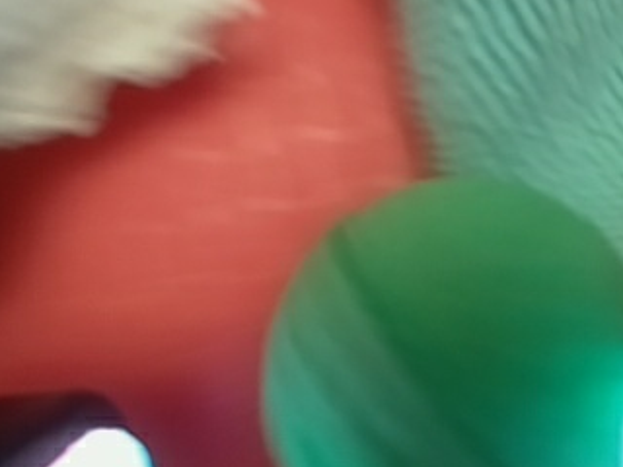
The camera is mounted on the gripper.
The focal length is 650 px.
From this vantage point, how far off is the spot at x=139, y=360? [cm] From the lens, the spot at x=139, y=360 is about 9.2 cm away.
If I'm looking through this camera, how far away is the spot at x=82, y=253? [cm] In camera coordinates, the spot at x=82, y=253 has a depth of 9.3 cm.
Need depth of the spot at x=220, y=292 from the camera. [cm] The camera sees the spot at x=220, y=292 at a depth of 9.2 cm.
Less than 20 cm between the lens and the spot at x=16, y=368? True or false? True
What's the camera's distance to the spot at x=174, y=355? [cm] Along the camera's viewing axis, the spot at x=174, y=355 is 9.2 cm out.
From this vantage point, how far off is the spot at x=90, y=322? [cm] The spot at x=90, y=322 is at a depth of 9.2 cm.
